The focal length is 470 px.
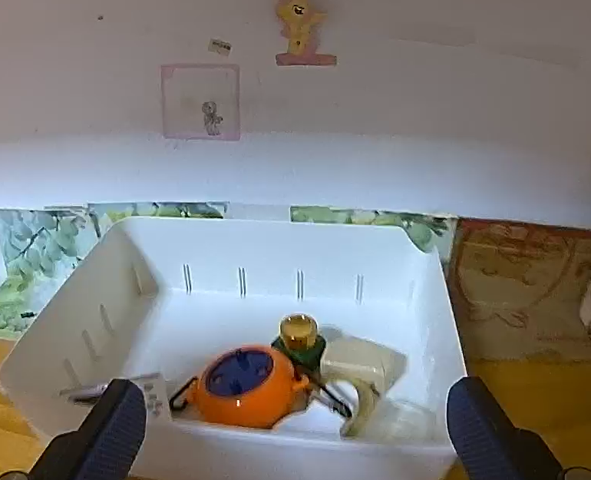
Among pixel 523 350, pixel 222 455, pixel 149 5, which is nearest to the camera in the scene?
pixel 222 455

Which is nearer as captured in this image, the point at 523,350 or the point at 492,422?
the point at 492,422

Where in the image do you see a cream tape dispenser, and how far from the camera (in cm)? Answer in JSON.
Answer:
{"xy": [368, 376], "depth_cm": 36.3}

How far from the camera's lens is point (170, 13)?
36.3 cm

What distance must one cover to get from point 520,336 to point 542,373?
50mm

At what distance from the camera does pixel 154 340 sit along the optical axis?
42.9 centimetres

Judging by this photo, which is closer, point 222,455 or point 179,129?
point 222,455

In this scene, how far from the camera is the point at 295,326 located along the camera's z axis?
1.253 ft

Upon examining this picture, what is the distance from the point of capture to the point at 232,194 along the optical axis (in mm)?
442

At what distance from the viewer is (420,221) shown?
0.428m

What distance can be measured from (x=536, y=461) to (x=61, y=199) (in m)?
0.496

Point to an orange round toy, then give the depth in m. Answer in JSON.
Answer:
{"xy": [245, 395], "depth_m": 0.318}

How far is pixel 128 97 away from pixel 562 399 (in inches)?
18.78

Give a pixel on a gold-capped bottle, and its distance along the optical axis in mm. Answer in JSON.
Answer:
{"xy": [299, 334], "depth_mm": 376}

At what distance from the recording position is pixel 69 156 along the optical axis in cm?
43.8

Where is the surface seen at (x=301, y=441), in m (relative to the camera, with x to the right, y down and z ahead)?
(0.003, 0.107, 0.236)

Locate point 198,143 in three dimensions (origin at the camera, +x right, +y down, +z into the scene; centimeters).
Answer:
(-8.8, -8.9, 42.0)

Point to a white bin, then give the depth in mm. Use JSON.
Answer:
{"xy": [215, 453], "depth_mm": 256}

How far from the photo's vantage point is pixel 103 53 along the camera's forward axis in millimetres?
385

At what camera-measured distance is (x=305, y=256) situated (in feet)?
1.499

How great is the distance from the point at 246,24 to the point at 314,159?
133 mm
